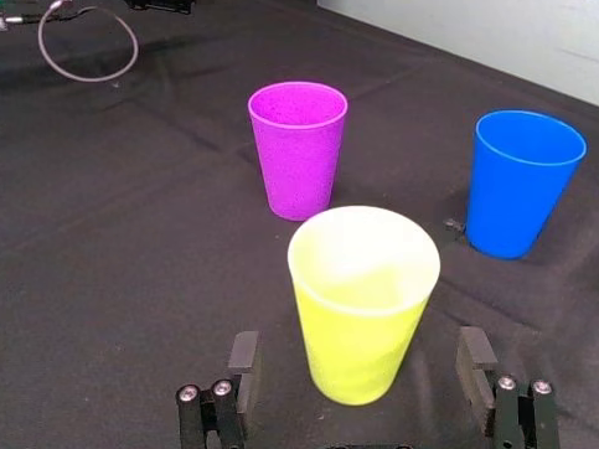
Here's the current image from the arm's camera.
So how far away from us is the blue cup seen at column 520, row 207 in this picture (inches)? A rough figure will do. 11
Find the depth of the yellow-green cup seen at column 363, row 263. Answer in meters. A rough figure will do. 0.24
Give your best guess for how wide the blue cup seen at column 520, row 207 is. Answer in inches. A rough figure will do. 2
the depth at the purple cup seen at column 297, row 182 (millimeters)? 319
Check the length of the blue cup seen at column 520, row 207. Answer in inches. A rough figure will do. 4
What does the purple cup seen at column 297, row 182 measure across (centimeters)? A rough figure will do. 5
